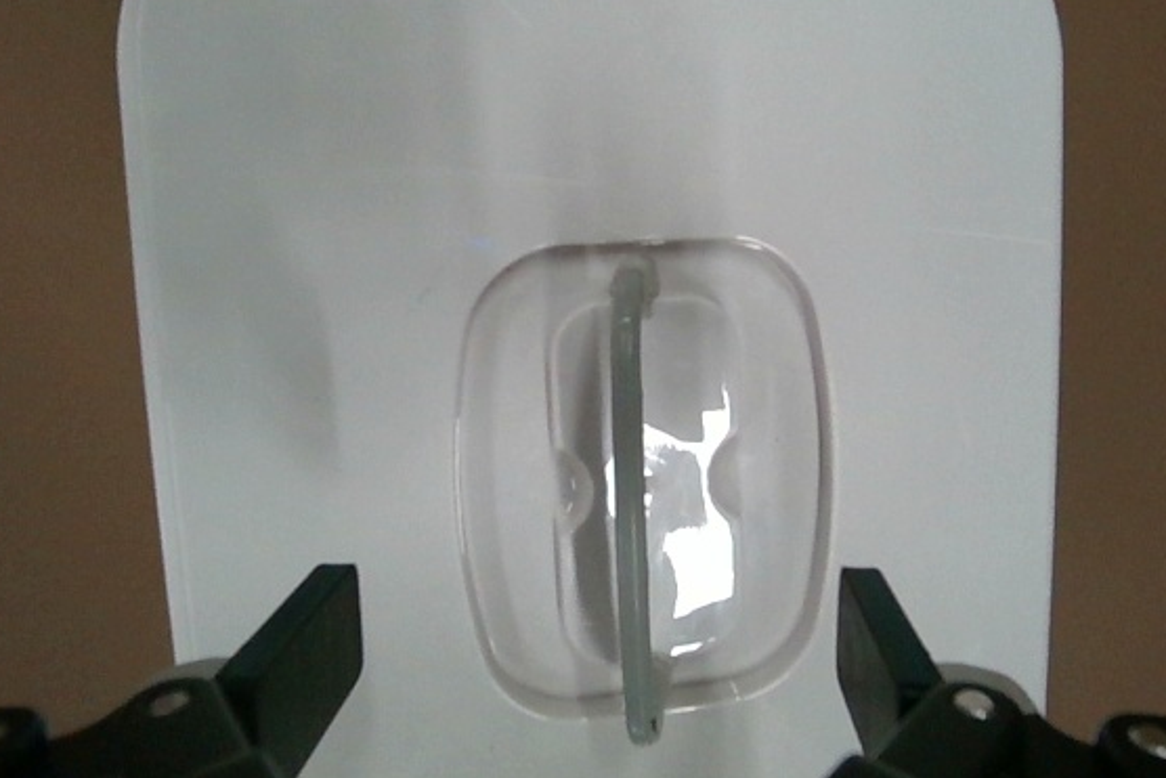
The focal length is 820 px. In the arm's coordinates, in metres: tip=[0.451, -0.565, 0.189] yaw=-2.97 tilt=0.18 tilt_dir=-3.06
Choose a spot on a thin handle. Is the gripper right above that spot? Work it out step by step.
Thin handle: pixel (636, 275)
Spot straight below the gripper: (579, 528)
Gap right in the picture ≈ 0.015 m
Gap up in the picture ≈ 0.064 m
Picture right, in the arm's axes = (cos(yaw), sin(yaw)) = (cos(-2.97), sin(-2.97)) = (-0.985, -0.171)
Picture up, in the arm's axes = (-sin(yaw), cos(yaw)) = (0.171, -0.985)
Move = gap right × picture right + gap up × picture up = 0.015 × (-0.985, -0.171) + 0.064 × (0.171, -0.985) = (-0.004, -0.066) m
New position = tip + move = (0.451, -0.565) + (-0.004, -0.066) = (0.447, -0.631) m
Length of the move = √((-0.004)² + (-0.066)²) = 0.066 m
Lined up (within 0.02 m)? 0.066 ≥ 0.02, so no
